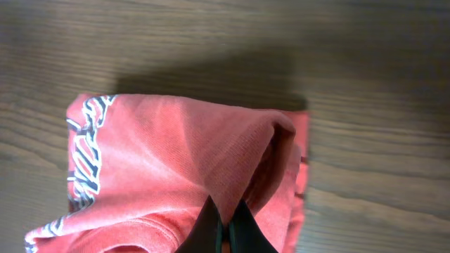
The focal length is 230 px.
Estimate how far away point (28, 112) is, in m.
0.271
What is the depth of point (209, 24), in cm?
23.3
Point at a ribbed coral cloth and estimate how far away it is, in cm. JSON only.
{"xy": [133, 174], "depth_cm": 14.3}
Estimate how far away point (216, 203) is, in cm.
7.9
